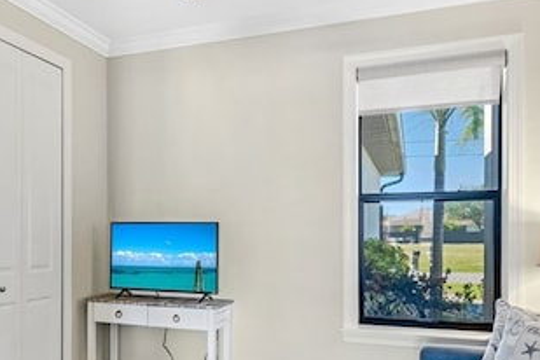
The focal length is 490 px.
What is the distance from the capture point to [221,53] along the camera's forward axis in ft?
12.3

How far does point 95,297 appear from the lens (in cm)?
348

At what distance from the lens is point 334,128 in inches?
136

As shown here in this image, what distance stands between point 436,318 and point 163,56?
2756 mm

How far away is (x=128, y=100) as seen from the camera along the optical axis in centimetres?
393

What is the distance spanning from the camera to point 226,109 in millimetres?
3685

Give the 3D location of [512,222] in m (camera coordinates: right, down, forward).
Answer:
(1.43, 0.28, 3.09)

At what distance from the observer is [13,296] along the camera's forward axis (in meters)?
2.86

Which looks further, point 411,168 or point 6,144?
point 411,168

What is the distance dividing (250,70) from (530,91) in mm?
1774

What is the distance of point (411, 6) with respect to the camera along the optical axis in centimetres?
339

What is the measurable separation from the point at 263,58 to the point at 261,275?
1.55 meters

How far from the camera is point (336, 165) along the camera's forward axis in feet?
11.2

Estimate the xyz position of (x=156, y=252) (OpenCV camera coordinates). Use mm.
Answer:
(-840, 535, 3463)

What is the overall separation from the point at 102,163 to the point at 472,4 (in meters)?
2.79

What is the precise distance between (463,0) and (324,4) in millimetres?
851

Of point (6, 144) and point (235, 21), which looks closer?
point (6, 144)

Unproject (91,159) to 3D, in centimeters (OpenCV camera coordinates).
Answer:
(-139, -15, 371)

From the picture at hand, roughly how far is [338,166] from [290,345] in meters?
1.27

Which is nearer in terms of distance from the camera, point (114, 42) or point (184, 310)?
point (184, 310)

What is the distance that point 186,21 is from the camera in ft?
12.0
